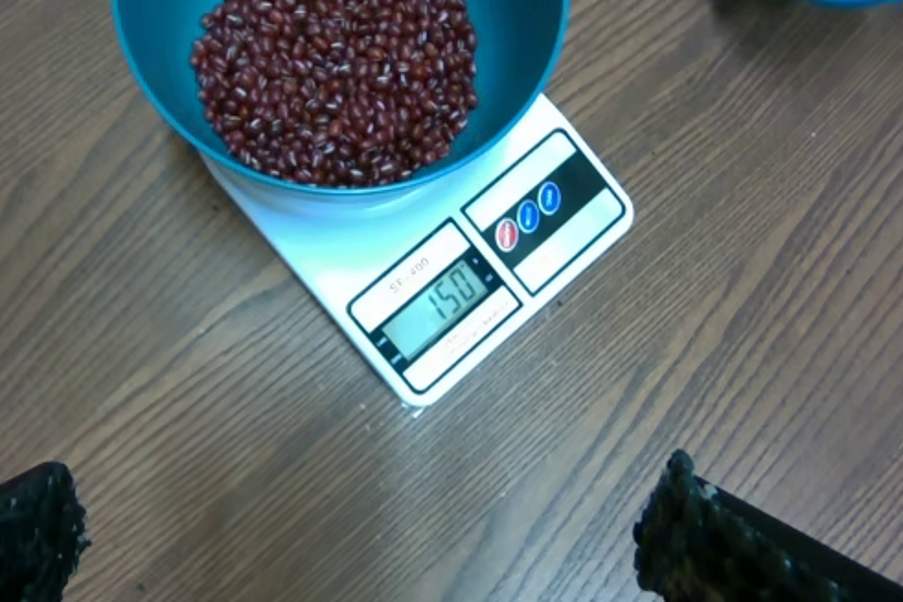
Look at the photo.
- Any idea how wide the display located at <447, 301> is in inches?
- Roughly 0.8 inches
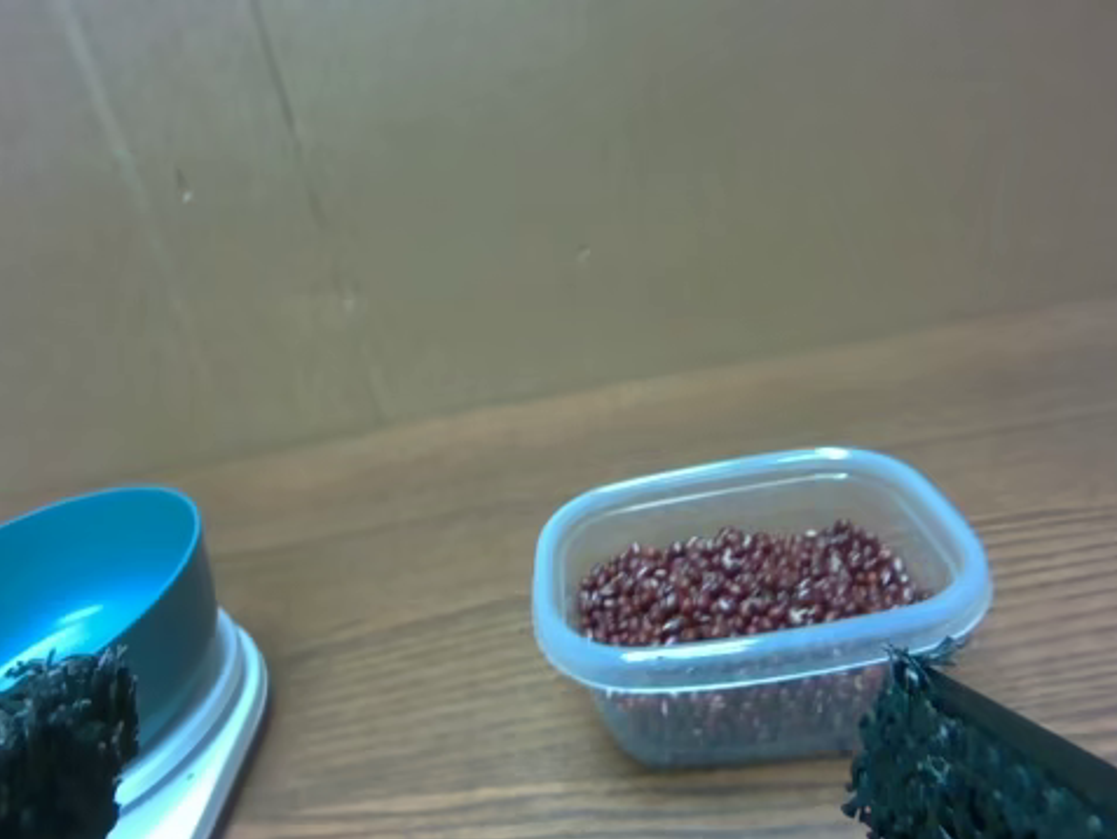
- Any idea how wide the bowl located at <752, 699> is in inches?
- Roughly 6.0 inches
